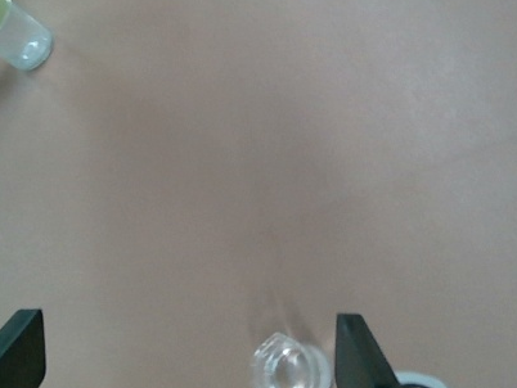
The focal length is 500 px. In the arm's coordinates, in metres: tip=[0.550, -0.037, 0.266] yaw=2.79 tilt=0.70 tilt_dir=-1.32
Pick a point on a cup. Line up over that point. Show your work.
Cup: pixel (291, 370)
Going straight down, the gripper lands at: (363, 350)
Offset right in the image ≈ -0.052 m
Offset up in the image ≈ -0.013 m
Image right, in the arm's axes = (cos(yaw), sin(yaw)) = (cos(2.79), sin(2.79)) = (-0.939, 0.344)
Image up, in the arm's axes = (-sin(yaw), cos(yaw)) = (-0.344, -0.939)
Move = offset right * image right + offset up * image up = -0.052 * (-0.939, 0.344) + (-0.013) * (-0.344, -0.939) = (0.053, -0.006) m
New position = tip + move = (0.550, -0.037) + (0.053, -0.006) = (0.603, -0.043) m
Distance to move = sqrt(0.053^2 + (-0.006)^2) = 0.053 m
Lined up already (within 0.02 m)? 0.053 >= 0.02, so no
